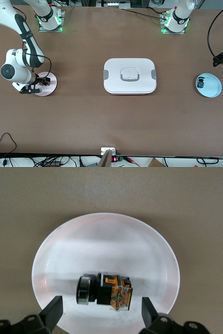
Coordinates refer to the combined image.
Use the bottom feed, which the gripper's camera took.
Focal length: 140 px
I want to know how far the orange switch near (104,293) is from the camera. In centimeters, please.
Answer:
15.9 centimeters
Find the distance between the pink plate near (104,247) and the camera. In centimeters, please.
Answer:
17.2 centimeters
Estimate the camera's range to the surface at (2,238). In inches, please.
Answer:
6.8 inches
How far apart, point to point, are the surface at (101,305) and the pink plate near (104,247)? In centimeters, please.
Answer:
8.9 centimeters
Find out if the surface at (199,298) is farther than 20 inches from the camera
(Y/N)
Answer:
N
